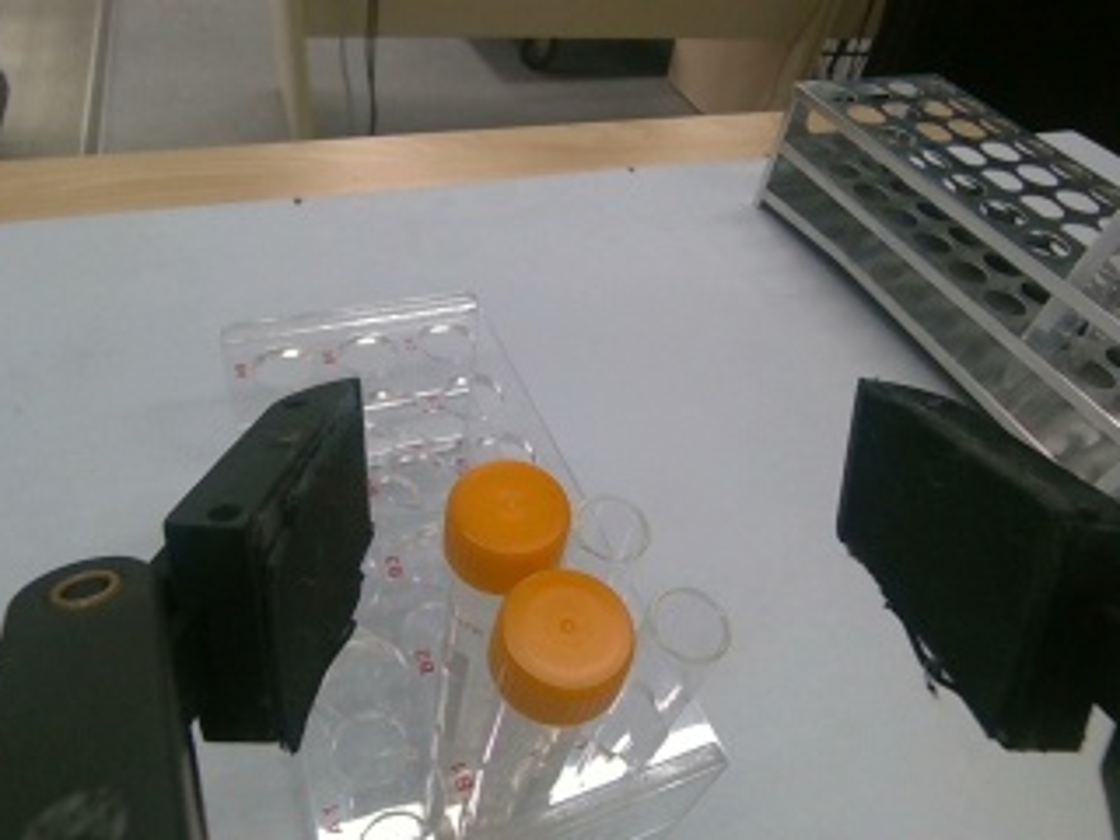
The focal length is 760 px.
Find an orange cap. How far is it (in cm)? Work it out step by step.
Pixel: (561, 645)
Opposite edges: (561, 572), (561, 726)
Size in pixels = 726 - 572 = 154 px
True size ≈ 2.2 cm
Distance = focal length × true size / size in pixels = 760 × 2.2 / 154 = 10.9 cm
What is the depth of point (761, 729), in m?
0.228
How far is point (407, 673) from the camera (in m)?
0.156
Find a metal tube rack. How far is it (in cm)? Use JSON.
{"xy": [953, 211], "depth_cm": 32.9}
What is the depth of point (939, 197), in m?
0.333
